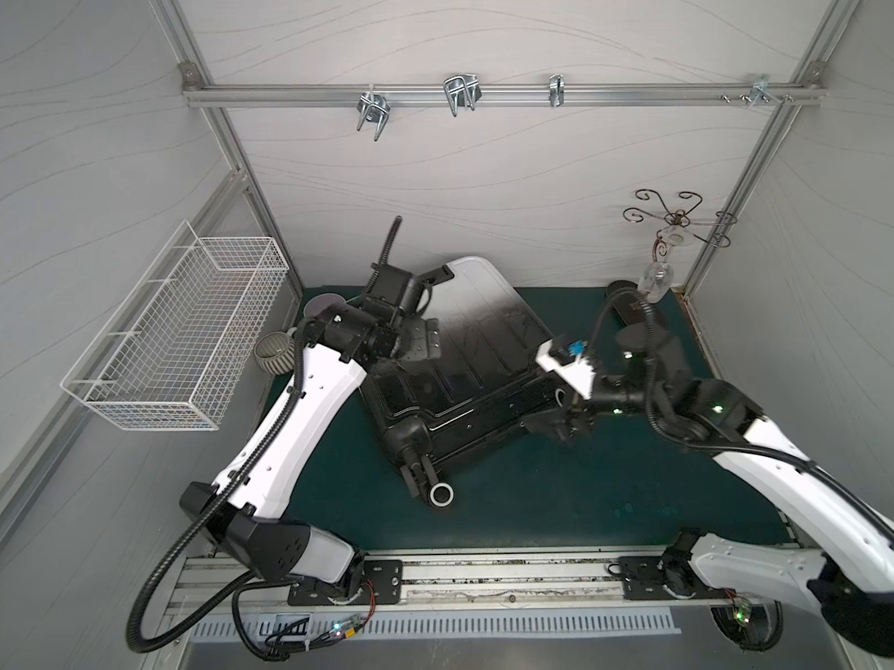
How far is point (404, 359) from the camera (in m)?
0.624
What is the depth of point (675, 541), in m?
0.692
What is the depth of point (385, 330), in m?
0.490
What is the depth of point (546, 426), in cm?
56.8
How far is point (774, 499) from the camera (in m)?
0.448
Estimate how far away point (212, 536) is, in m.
0.415
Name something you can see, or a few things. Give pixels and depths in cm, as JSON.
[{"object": "white wire basket", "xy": [193, 329], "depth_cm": 73.2}, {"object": "aluminium base rail", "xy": [425, 578], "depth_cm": 76.7}, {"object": "black metal jewelry stand", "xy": [627, 302], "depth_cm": 118.5}]
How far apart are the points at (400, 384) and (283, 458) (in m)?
0.353
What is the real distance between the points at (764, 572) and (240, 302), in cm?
85.3
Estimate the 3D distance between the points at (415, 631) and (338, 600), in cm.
14.4
